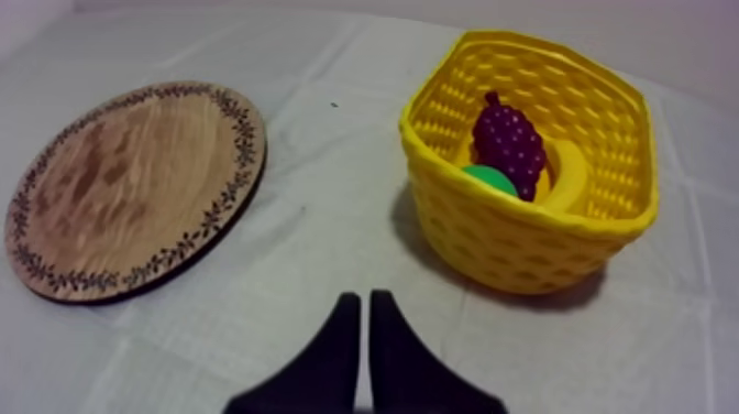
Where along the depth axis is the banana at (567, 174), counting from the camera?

34.0 cm

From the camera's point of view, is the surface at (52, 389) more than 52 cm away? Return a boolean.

False

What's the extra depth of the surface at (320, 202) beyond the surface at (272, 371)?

10.0 cm

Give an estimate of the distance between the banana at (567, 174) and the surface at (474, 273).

13.1 cm

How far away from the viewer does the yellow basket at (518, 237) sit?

23.9 cm

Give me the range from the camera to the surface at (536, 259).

24.9 cm

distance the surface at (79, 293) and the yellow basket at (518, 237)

32.5 cm

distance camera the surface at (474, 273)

28.9 cm

